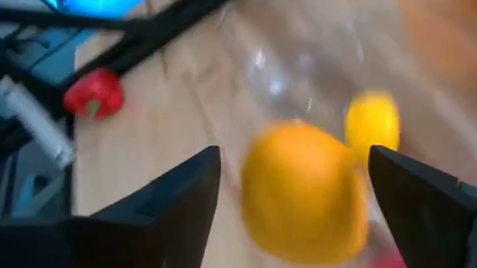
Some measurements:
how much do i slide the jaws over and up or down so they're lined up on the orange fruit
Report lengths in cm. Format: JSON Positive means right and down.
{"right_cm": 0.1, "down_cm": 1.0}
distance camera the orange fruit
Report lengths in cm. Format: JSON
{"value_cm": 10.6}
